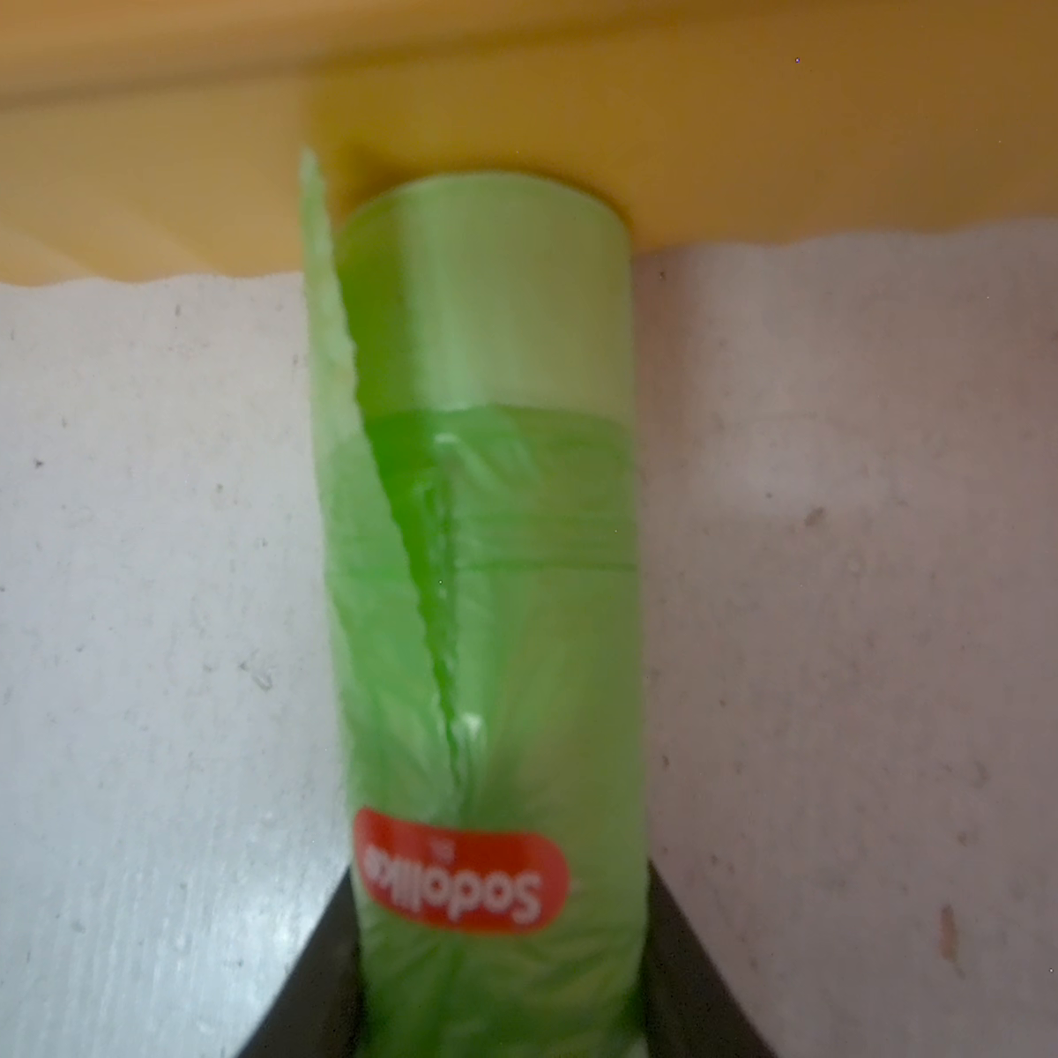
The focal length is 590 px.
- Determine the length of the red label @ (455, 879). Tell me briefly.
- Around 25 mm long.
- What depth does the camera see the green roll @ (466, 288) at? Tell me briefly.
- Roughly 70 mm.
- Let me know the depth of the red label @ (455, 879). Tell me briefly.
- 66 mm from the camera.
